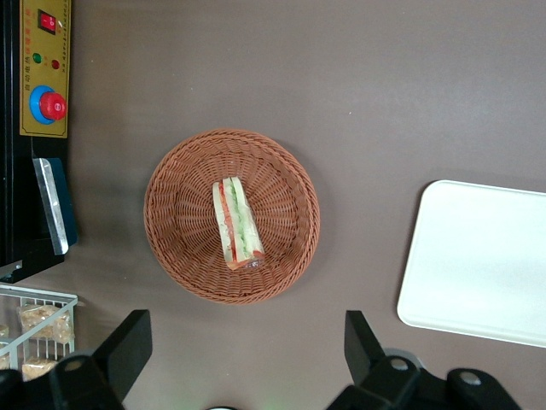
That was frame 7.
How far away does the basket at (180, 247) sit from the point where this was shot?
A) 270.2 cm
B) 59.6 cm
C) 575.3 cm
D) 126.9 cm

B

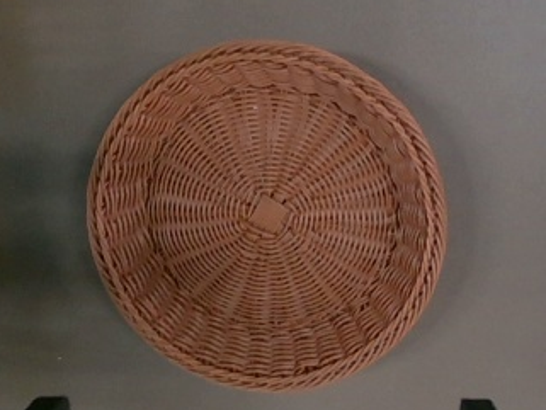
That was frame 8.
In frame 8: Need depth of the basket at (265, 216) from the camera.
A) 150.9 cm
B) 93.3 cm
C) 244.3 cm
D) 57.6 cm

D

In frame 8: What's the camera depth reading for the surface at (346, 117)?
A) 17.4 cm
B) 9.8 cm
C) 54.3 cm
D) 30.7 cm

C

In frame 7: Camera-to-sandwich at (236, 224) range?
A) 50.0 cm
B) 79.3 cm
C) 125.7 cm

A

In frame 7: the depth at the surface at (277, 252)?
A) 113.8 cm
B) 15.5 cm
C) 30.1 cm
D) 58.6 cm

D

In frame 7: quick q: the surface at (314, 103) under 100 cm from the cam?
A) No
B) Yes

B

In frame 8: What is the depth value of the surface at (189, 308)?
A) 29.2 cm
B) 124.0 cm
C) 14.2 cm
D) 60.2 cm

D

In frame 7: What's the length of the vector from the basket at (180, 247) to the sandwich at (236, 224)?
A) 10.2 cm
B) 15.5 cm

B

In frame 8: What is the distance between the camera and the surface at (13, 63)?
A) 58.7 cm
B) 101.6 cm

A

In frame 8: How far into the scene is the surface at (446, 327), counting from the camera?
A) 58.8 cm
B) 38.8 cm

A

